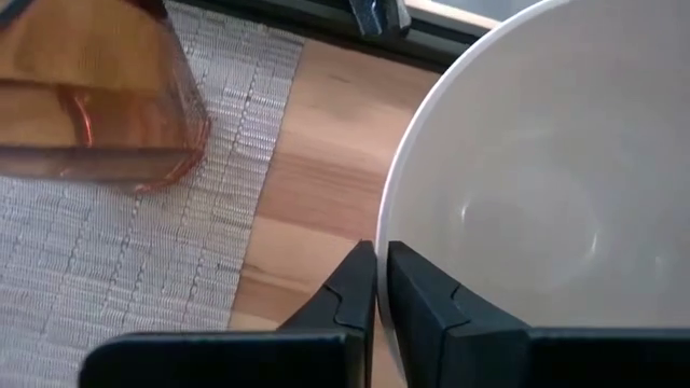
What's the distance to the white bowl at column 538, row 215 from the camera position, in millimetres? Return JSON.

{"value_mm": 137}

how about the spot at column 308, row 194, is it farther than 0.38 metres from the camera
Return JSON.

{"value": false}

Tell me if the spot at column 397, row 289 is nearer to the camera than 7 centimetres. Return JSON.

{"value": false}

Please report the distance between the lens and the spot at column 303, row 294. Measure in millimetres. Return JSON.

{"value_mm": 158}

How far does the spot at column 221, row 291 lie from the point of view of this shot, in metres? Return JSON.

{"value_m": 0.155}

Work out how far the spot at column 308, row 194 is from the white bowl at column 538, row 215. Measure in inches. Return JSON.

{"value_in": 3.8}

